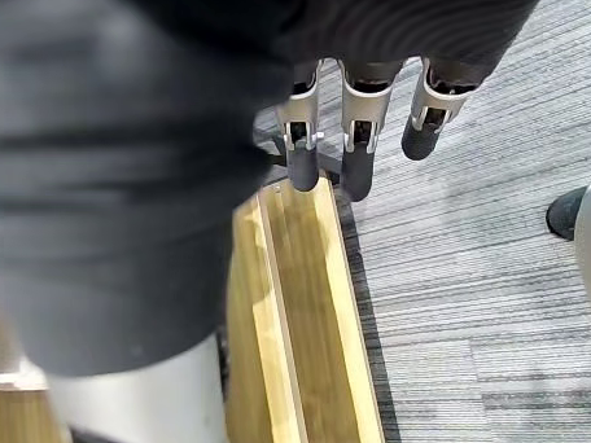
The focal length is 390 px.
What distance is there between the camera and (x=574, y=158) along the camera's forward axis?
46.1 cm

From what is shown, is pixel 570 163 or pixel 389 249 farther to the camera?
pixel 389 249

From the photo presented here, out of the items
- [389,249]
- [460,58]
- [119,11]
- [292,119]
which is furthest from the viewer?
[389,249]

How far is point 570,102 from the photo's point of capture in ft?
1.517

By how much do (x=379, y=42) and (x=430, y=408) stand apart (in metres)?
0.603

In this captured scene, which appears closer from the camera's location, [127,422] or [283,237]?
[127,422]

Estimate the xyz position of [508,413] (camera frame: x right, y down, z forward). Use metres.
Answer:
(0.284, 0.257, 0.503)

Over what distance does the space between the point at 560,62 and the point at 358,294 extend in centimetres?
43.4

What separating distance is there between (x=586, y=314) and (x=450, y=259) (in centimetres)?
17.4

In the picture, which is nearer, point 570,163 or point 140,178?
point 140,178

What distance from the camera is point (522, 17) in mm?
73

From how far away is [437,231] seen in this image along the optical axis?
22.02 inches

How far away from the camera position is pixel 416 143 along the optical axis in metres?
0.159

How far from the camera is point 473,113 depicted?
531mm

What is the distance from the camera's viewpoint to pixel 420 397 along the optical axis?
22.43 inches

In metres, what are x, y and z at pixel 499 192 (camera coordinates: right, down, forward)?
(0.279, -0.039, 0.511)

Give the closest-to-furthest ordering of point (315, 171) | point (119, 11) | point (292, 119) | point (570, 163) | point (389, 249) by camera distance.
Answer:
point (119, 11) < point (292, 119) < point (315, 171) < point (570, 163) < point (389, 249)

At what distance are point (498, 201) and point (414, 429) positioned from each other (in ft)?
1.174

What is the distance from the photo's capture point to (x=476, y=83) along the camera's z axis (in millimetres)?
109

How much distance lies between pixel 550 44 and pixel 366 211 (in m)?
0.340

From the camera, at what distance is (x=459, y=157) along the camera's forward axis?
541 mm

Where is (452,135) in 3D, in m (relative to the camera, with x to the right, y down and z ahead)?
(0.229, -0.125, 0.548)

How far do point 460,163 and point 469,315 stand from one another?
21.6 cm
